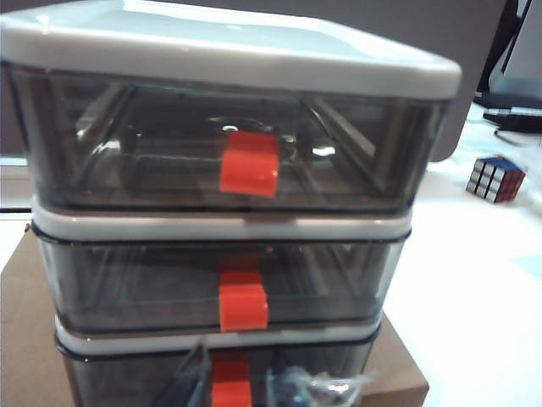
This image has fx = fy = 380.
Depth estimate for the cardboard box at (35, 379), please.
1) 187 mm
2) 115 mm
Answer: 1
How far left/right must the TCP travel to sit in line with the cardboard box at (35, 379)?
1) 110 mm left
2) 110 mm right
Answer: 1
